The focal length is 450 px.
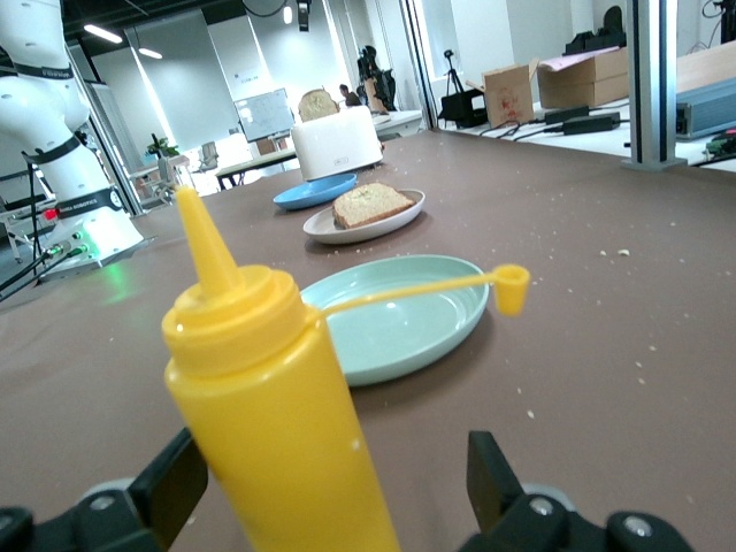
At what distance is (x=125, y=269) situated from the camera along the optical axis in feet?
2.89

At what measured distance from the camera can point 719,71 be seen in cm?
88.6

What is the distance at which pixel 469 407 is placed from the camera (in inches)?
10.85

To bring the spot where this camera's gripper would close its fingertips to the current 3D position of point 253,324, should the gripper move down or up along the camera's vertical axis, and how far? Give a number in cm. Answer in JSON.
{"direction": "up", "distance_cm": 4.8}

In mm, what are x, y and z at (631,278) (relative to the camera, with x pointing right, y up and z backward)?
(215, -1, -364)

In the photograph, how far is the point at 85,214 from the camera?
978 mm

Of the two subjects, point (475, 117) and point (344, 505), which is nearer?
point (344, 505)

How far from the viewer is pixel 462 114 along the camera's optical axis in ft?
5.17

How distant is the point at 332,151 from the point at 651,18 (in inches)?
31.05

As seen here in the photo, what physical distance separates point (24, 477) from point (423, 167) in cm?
91.0

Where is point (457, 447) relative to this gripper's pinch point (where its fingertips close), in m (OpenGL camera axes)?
(0.059, -0.036, -0.085)

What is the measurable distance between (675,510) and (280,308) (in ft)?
0.63

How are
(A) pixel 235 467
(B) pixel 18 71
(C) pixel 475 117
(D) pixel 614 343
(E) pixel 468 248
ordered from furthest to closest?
(C) pixel 475 117 > (B) pixel 18 71 > (E) pixel 468 248 > (D) pixel 614 343 > (A) pixel 235 467

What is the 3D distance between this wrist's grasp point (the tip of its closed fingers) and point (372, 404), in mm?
143

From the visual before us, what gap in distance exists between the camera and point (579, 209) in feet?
1.77

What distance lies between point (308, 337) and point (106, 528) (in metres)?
0.06

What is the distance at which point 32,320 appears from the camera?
719 millimetres

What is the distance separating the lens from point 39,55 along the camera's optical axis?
2.898ft

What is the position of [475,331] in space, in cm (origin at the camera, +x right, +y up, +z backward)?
(8.2, -4.2, -35.2)

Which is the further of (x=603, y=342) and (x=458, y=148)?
(x=458, y=148)

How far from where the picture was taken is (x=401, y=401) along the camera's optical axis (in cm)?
29.8

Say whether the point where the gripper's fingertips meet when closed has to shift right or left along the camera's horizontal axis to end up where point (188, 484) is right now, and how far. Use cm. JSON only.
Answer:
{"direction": "left", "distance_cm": 4.5}

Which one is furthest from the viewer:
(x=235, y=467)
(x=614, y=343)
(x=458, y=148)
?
(x=458, y=148)

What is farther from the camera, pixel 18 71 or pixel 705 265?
pixel 18 71

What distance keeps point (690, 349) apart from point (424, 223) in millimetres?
411

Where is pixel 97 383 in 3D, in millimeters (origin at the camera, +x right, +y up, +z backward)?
(-276, -106, -444)

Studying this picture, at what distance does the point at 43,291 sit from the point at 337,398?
100.2 centimetres
